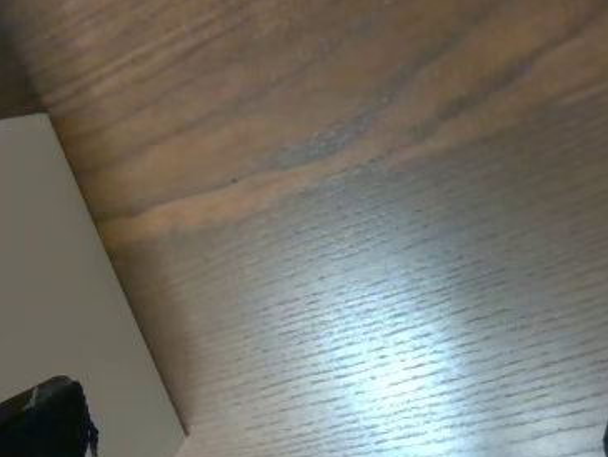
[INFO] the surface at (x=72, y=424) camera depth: 9 cm
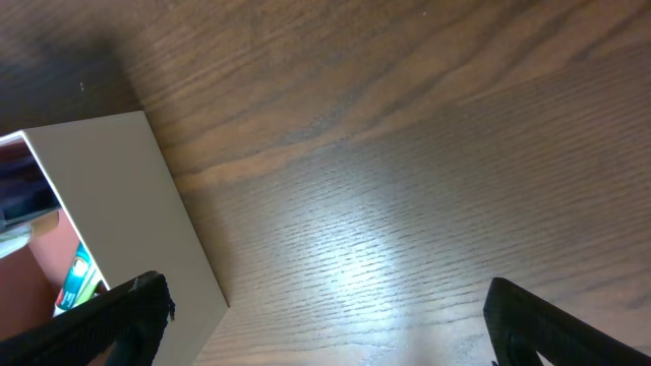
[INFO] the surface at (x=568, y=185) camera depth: 22 cm
